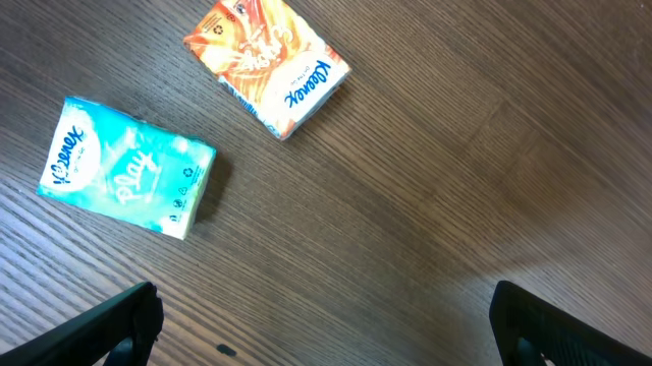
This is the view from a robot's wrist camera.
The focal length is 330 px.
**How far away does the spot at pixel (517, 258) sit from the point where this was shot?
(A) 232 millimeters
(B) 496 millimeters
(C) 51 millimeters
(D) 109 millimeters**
(A) 232 millimeters

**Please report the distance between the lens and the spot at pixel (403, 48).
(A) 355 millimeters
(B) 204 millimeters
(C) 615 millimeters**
(B) 204 millimeters

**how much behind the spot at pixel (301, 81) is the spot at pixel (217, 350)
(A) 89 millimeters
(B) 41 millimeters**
(B) 41 millimeters

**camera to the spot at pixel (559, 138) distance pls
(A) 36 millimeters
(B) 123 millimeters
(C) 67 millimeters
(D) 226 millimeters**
(D) 226 millimeters

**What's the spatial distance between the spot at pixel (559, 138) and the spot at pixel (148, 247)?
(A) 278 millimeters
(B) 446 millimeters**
(A) 278 millimeters

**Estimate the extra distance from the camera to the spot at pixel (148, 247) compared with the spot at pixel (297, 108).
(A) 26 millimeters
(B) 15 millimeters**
(A) 26 millimeters

